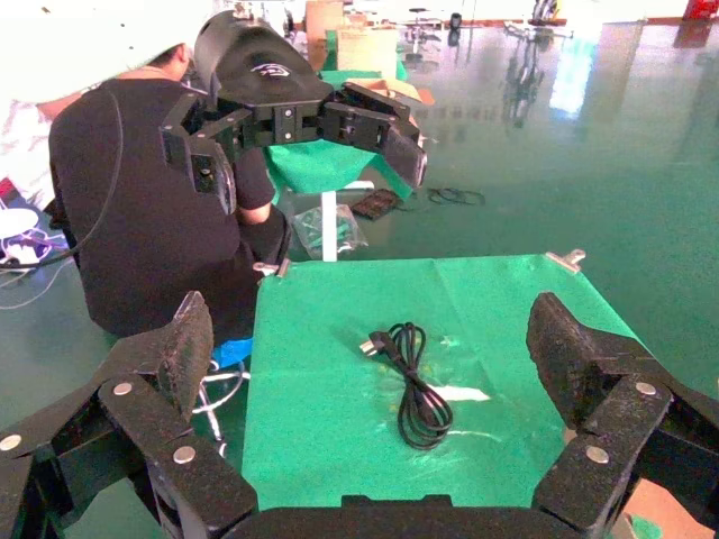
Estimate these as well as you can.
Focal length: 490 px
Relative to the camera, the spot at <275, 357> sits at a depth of 72.6 centimeters.
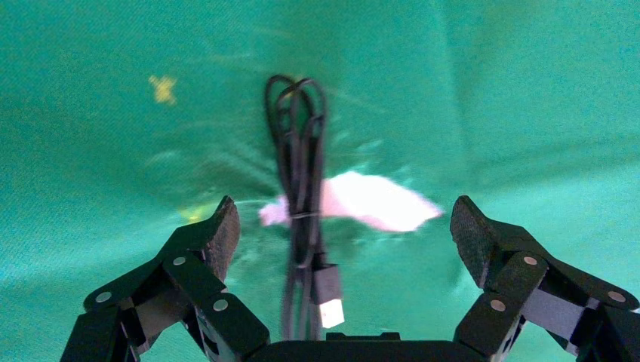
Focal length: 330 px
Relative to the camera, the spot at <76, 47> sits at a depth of 16.4 centimeters.
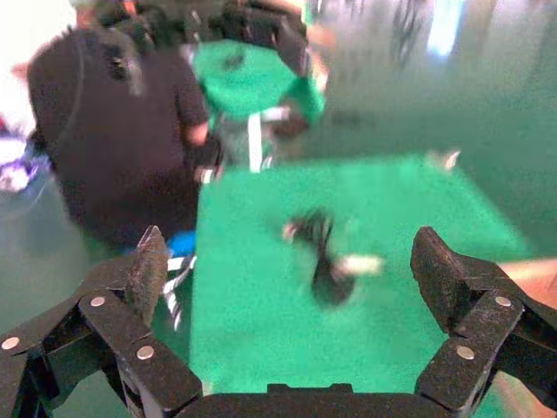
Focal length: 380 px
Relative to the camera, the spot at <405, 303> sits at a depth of 56.0 centimeters.
